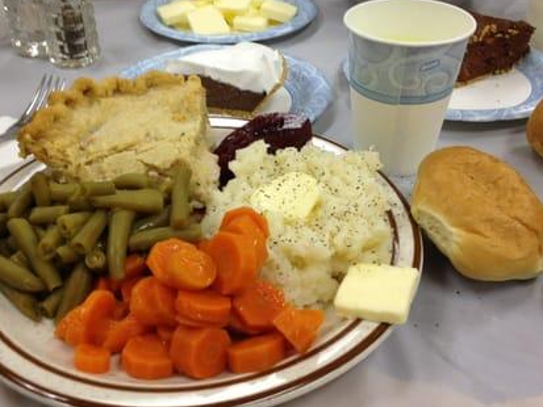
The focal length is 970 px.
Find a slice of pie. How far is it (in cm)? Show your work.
Position in the image: (125, 130)
Edges: (20, 130), (207, 130)
Size in pixels = 207 − 20 = 187 px
Actual size ≈ 11.5 cm
Distance = focal length × actual size ÷ size in pixels = 970 × 11.5 ÷ 187 = 59.7 cm
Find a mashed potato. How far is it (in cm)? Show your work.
Position in the image: (324, 227)
Edges: (230, 167), (388, 260)
Size in pixels = √((388 − 230)² + (260 − 167)²) = 183 px
Actual size ≈ 9.7 cm
Distance = focal length × actual size ÷ size in pixels = 970 × 9.7 ÷ 183 = 51.4 cm
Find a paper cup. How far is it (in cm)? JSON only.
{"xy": [402, 75], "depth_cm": 57.3}
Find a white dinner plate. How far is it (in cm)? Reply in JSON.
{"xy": [150, 398], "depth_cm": 44.2}
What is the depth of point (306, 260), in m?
0.500
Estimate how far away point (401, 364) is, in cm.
49.2
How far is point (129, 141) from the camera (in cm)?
58.7
